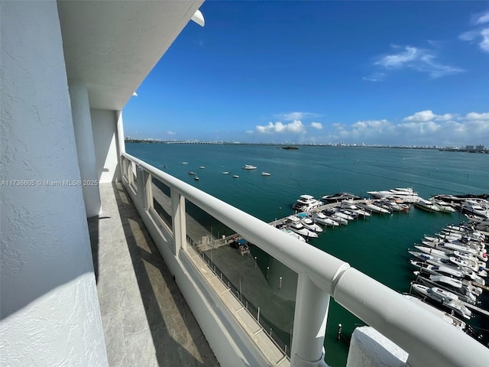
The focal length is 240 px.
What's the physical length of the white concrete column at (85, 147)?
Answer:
2308 mm.
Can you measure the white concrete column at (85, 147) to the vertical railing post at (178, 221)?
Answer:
2831 mm.
